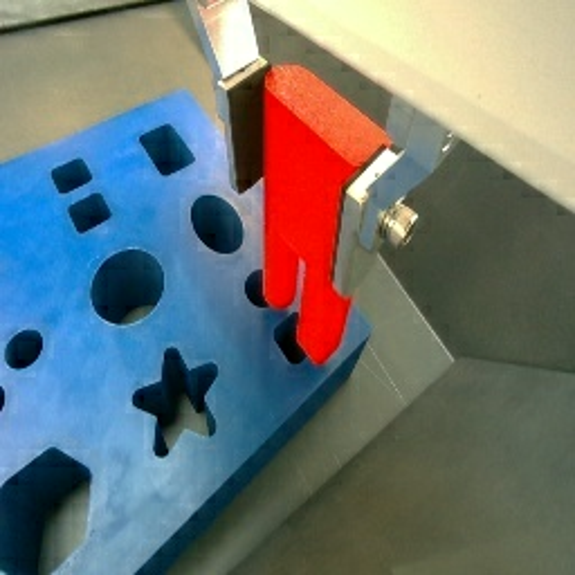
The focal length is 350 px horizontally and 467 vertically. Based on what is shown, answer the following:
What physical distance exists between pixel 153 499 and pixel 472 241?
9.36 inches

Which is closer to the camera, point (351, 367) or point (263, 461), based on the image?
point (263, 461)

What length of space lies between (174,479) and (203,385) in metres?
0.049

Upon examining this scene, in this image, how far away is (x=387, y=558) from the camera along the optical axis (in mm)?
162

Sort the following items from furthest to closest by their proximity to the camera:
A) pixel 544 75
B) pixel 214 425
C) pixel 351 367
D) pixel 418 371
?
1. pixel 418 371
2. pixel 351 367
3. pixel 214 425
4. pixel 544 75

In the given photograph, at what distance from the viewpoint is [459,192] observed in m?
0.252

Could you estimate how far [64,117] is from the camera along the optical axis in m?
0.348

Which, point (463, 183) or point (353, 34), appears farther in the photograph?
point (463, 183)

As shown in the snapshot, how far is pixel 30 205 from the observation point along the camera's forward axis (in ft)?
0.760

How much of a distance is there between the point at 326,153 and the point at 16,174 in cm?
23.9

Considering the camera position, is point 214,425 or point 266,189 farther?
point 214,425

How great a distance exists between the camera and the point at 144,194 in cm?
24.8

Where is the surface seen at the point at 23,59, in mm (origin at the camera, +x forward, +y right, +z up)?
(382, -283, 188)

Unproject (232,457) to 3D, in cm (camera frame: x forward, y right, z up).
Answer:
(17.6, -2.4, -6.4)

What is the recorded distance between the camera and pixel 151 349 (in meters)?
0.197

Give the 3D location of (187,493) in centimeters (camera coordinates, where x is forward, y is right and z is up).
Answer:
(16.6, -4.5, -7.4)

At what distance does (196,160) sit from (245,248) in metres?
0.075

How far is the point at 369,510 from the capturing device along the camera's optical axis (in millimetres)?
188

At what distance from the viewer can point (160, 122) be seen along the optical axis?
0.284 m

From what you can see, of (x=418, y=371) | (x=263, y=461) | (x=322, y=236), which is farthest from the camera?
(x=418, y=371)

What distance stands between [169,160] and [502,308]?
0.275 meters

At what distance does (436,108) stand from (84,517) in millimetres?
229

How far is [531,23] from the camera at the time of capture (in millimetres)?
64
